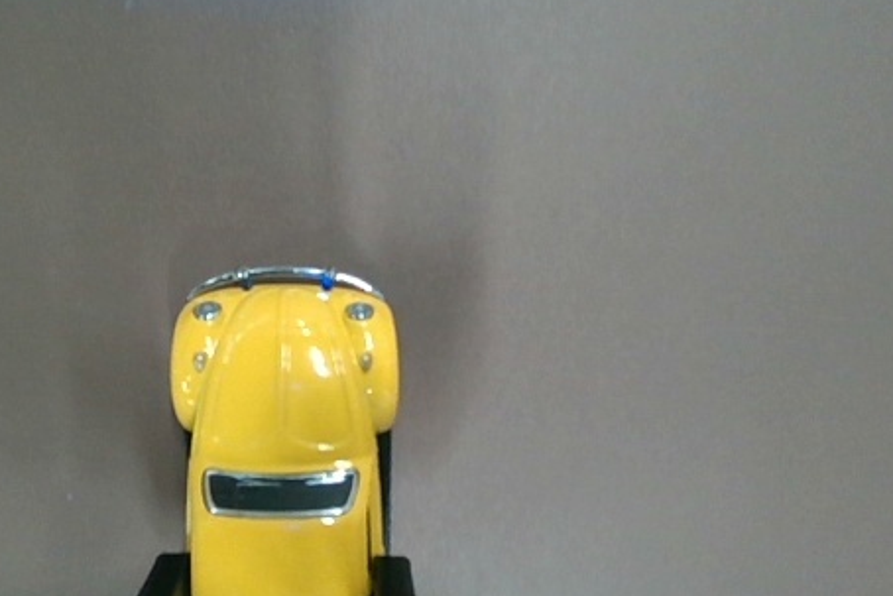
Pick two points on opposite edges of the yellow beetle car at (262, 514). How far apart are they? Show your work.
Real size: about 3.9 cm
Edges: (187, 514), (386, 514)
Apparent size = 386 - 187 = 199 px
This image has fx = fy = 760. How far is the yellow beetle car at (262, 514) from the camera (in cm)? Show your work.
Distance = focal length * real size / apparent size = 760 * 3.9 / 199 = 14.9 cm
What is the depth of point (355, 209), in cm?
16.6
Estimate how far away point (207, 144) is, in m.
0.164
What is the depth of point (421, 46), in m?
0.161
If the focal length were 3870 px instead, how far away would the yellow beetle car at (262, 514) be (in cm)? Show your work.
Distance = focal length * real size / apparent size = 3870 * 3.9 / 199 = 75.8 cm
